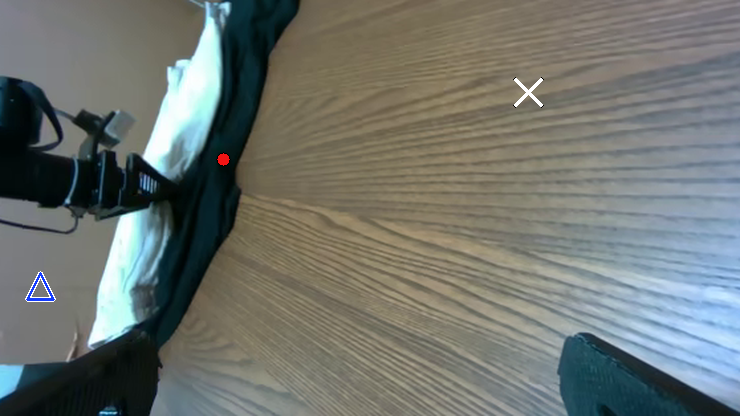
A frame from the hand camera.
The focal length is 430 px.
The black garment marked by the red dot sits 0.562 metres from the camera.
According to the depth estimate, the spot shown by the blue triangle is 0.825 metres from the camera.
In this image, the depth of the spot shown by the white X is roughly 0.289 metres.
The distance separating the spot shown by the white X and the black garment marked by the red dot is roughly 0.406 metres.
